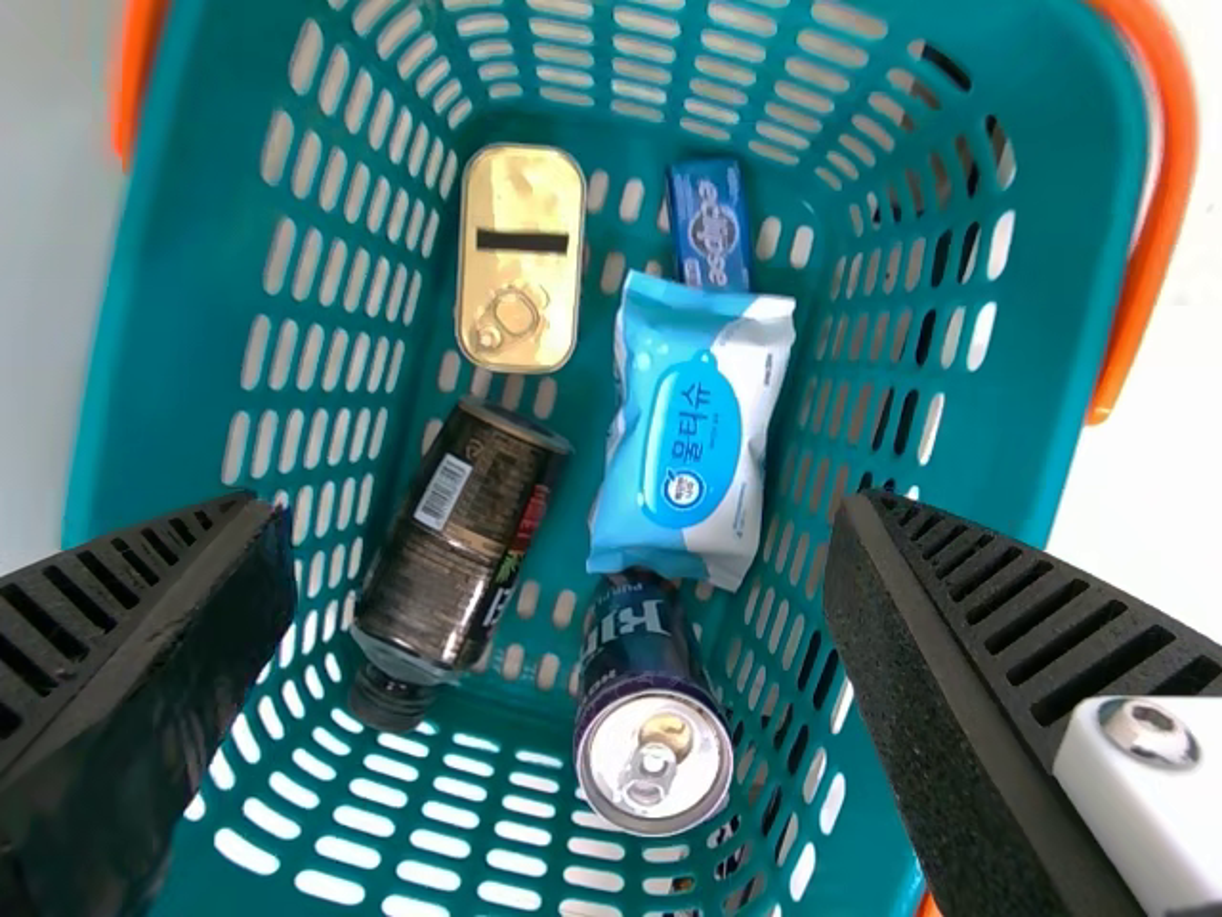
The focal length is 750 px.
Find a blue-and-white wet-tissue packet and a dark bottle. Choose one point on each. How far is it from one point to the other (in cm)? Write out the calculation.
Blue-and-white wet-tissue packet: pixel (692, 440), depth: about 34.1 cm
Dark bottle: pixel (449, 545), depth: about 33.5 cm
Difference across the image: about 11.9 cm
Depth difference = 34.1 - 33.5 = 0.6 cm
Distance = sqrt(difference across the image^2 + depth difference^2) = sqrt(11.9^2 + 0.6^2) = 11.9 cm
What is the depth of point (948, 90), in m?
0.252
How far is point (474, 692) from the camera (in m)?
0.412
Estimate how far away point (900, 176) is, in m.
0.301
